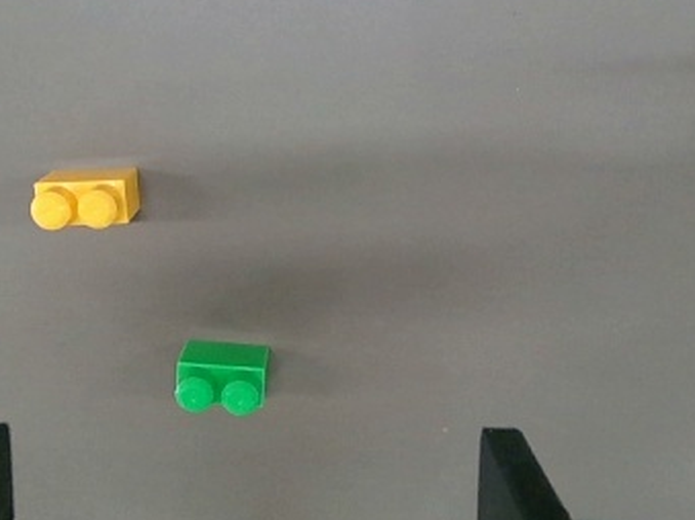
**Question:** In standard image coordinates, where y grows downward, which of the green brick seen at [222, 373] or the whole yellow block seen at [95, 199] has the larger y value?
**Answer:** the green brick

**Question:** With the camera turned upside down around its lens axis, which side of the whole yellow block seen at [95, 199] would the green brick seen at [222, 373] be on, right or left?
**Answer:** left

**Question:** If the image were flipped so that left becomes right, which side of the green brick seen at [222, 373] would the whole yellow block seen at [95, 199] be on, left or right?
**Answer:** right

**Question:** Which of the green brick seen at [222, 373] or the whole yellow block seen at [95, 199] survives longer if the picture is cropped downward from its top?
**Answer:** the green brick

